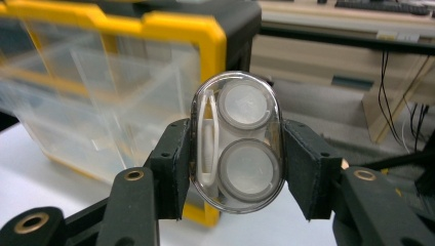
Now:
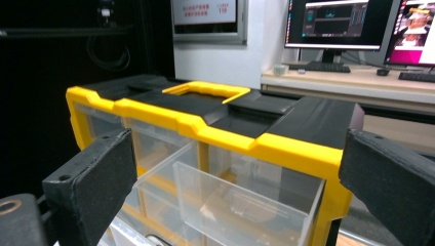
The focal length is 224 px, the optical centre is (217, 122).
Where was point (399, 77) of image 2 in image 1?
[335, 5]
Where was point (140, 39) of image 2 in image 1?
out of view
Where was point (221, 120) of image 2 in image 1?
[123, 14]
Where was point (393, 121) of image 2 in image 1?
[327, 49]
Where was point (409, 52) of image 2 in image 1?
out of view
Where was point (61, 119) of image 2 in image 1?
out of view
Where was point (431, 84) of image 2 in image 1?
[359, 12]
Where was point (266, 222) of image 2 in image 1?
[154, 87]
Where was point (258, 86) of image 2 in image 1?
hidden
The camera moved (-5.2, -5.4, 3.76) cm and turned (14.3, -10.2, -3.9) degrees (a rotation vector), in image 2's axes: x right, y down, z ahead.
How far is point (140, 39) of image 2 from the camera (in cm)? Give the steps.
Same point in image 1: out of view, so can't triangulate
Depth ≈ 140.0 cm
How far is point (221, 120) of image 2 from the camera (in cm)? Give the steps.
Same point in image 1: (123, 14)
Lens distortion: small
Without the rotation = (123, 14) rotated by (-14.3, 10.2, 3.9) degrees = (177, 76)
Parallax in x = 177 − 221 = -44 px
Pixels from centre = 177 − 217 = -40 px
Depth = (focal length × move right − pixels from centre × move ahead) / parallax = (224 × (-5.2) − (-40) × 3.76) / (-44) = (-1164.8 − (-150.4)) / (-44) = -1014.4 / (-44) = 23.1 cm
